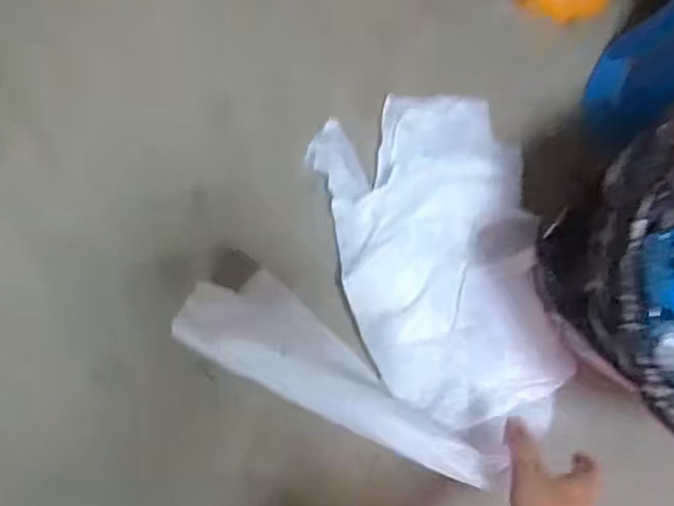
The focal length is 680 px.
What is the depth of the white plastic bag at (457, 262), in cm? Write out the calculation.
Endpoints: (387, 96), (481, 425)
Actual size ≈ 31.5 cm
Apparent size = √((481 − 387)² + (425 − 96)²) = 342 px
Depth = focal length × actual size / apparent size = 680 × 31.5 / 342 = 62.6 cm
